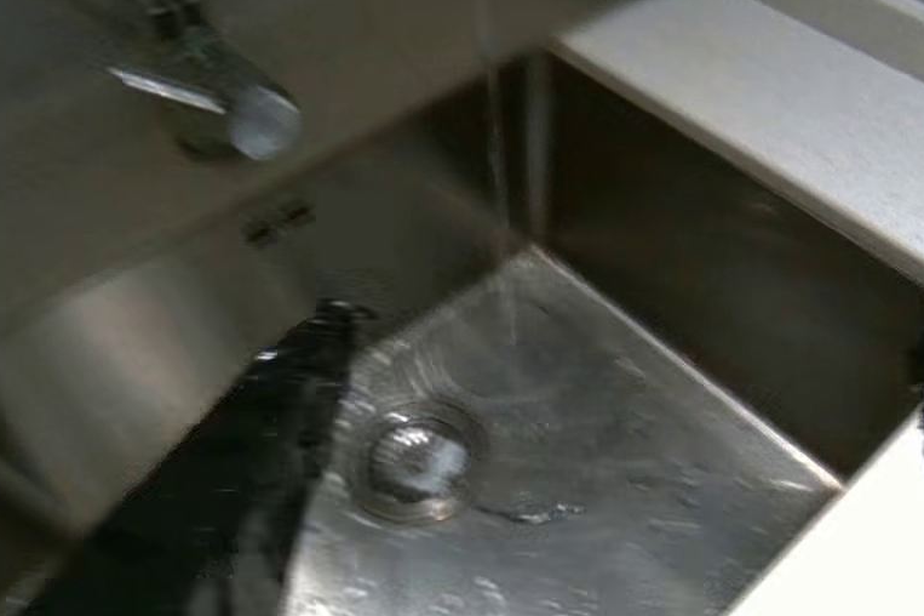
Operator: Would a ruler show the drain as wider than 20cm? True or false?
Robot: false
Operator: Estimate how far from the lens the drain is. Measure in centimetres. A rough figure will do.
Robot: Close to 64cm.
